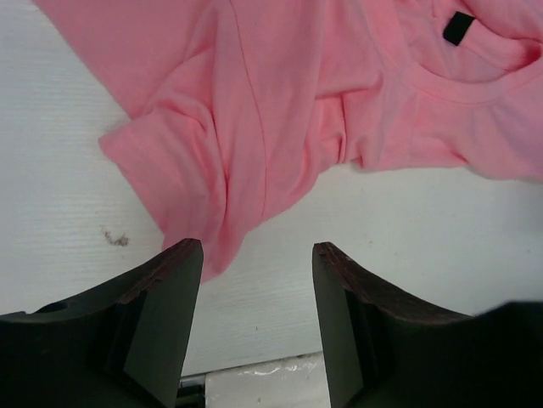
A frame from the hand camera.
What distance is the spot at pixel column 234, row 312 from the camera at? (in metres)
0.292
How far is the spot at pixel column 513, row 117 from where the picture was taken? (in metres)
0.294
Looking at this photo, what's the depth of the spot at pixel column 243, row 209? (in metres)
0.241
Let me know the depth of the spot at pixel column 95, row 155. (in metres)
0.217
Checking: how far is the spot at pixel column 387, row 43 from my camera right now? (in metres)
0.234
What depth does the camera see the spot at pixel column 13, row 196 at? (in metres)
0.210
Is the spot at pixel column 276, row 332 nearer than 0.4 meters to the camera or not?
Yes.
